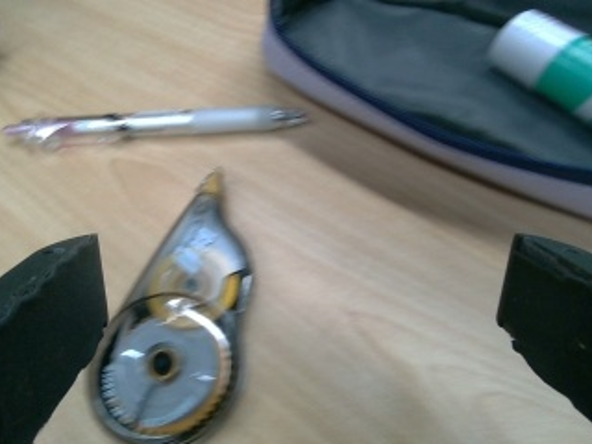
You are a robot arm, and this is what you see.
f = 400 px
[request] What depth would a depth sensor at the camera report for the point at (x=398, y=426)?
[reply] It's roughly 12.6 cm from the lens.
[request] More than 40 cm between the camera and the point at (x=93, y=82)?
[reply] No.
[request] Hey, which is nearer the camera, the point at (x=73, y=165) or the point at (x=411, y=304)?
[reply] The point at (x=411, y=304) is closer to the camera.
[request] The point at (x=539, y=87) is how far from the camera?
[reply] About 18.4 cm from the camera.
[request] what depth is the point at (x=67, y=47) at
[reply] Depth: 23.0 cm.
